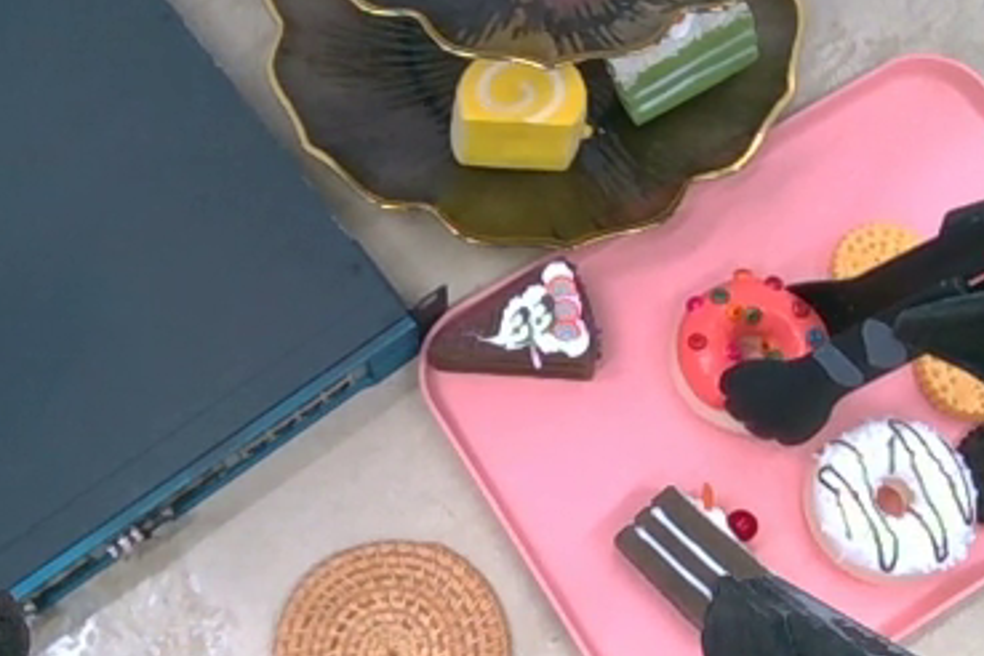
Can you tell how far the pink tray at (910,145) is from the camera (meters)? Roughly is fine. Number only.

0.54

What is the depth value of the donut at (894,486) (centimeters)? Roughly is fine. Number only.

47

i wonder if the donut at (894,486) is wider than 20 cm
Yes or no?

no

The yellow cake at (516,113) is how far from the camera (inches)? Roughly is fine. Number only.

20

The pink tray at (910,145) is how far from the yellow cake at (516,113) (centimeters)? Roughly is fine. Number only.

19

